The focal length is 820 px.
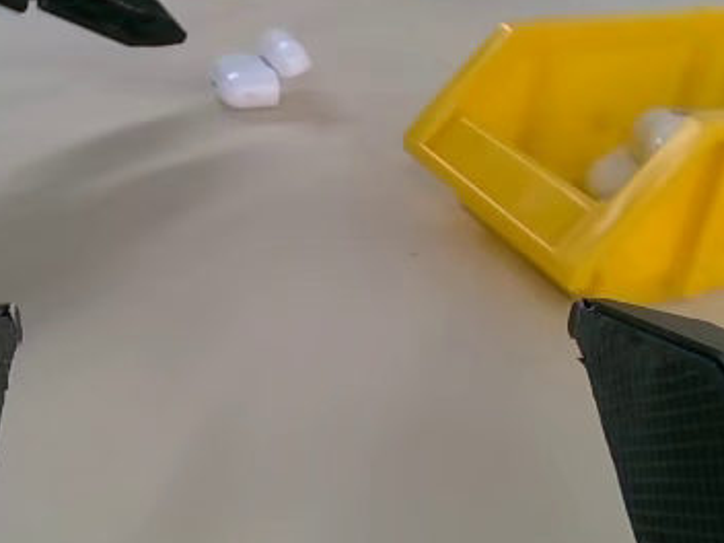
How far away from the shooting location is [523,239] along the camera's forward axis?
0.310 m

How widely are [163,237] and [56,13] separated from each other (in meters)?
0.131

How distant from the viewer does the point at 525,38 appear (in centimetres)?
35.2

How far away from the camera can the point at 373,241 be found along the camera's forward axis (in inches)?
13.68

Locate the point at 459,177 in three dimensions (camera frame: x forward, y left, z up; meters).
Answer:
(0.336, -0.039, 0.038)

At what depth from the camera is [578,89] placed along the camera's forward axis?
0.378m

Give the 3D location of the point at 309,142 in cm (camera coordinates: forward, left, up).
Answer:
(43.1, 2.8, 6.8)

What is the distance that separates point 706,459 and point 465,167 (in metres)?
0.266

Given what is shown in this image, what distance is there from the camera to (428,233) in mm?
356

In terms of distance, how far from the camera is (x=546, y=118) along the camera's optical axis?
37.6cm

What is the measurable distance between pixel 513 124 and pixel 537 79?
22mm

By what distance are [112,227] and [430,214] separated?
14.1cm

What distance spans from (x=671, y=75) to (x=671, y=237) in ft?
0.450

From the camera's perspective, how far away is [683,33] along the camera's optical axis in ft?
1.278

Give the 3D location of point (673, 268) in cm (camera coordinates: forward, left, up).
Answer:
(30.5, -11.0, 0.1)

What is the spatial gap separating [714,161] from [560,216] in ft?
0.167

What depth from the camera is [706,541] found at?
3.08 inches

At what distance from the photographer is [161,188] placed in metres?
0.372
